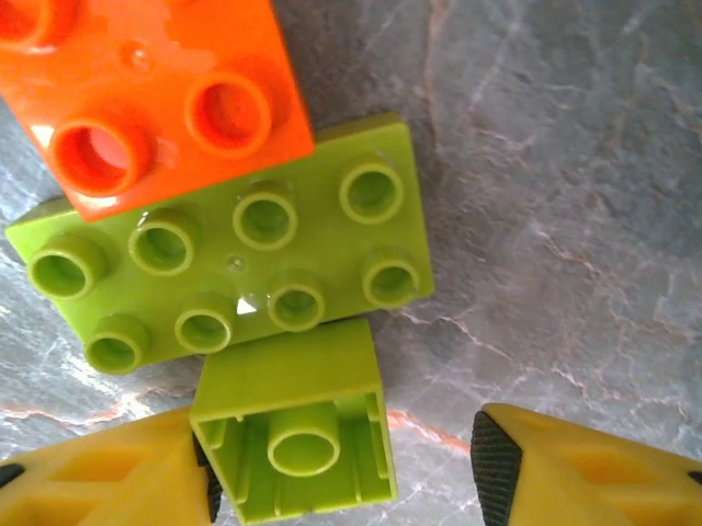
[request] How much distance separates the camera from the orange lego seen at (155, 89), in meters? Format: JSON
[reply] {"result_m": 0.049}
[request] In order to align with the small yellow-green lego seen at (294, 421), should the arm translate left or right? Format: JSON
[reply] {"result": "left"}
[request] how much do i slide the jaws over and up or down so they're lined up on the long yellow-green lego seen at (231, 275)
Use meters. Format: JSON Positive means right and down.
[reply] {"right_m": -0.020, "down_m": -0.039}
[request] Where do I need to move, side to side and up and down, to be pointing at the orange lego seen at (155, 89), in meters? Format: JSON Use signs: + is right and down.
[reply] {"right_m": -0.023, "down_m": -0.069}
